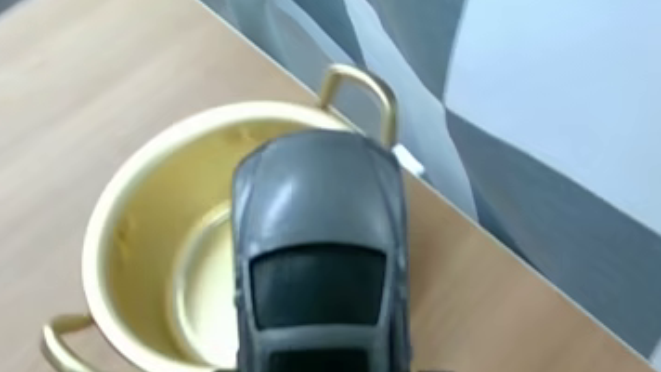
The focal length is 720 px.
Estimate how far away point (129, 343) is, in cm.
33.8
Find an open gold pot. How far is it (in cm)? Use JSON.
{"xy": [151, 255], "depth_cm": 41.2}
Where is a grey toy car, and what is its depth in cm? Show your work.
Pixel: (316, 307)
Endpoints: (238, 354), (408, 350)
Span in pixels = √((408 - 238)² + (354 - 350)²) = 170 px
Physical span ≈ 2.5 cm
Distance from the camera = focal length · physical span / span in pixels = 720 · 2.5 / 170 = 10.6 cm
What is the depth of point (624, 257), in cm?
36.2
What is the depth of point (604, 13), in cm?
29.2
